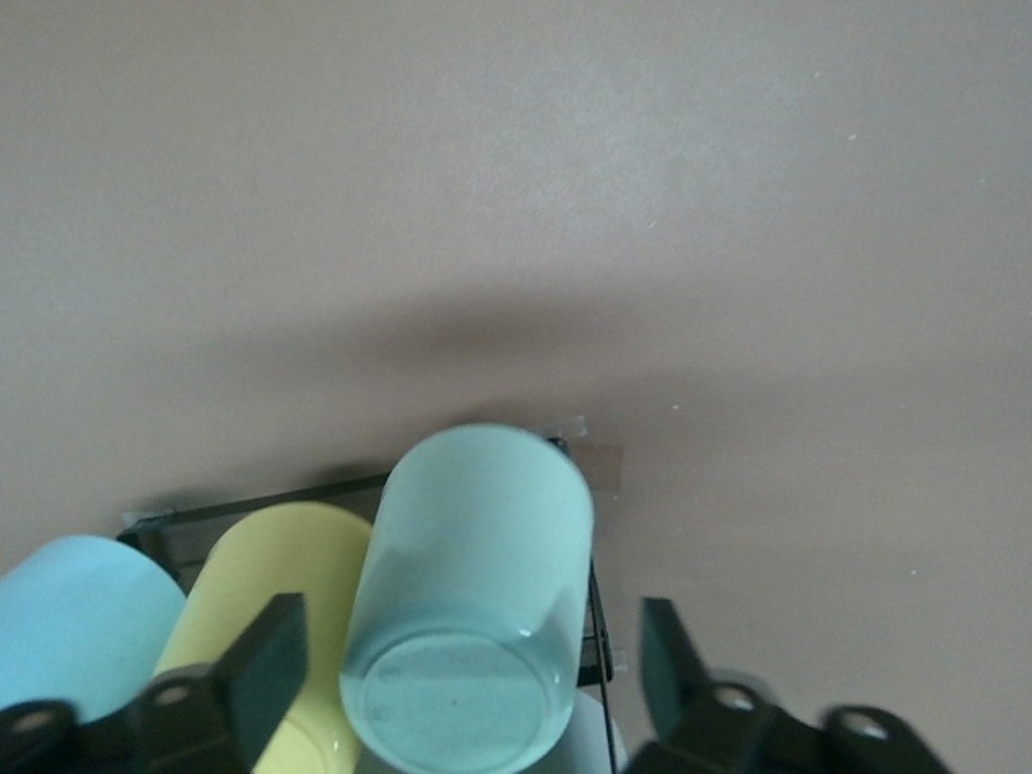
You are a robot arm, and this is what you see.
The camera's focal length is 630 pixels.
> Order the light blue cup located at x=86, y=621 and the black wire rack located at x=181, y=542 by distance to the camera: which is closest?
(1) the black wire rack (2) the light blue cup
2
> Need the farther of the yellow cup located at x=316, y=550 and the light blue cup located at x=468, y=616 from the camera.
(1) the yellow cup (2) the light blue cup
1
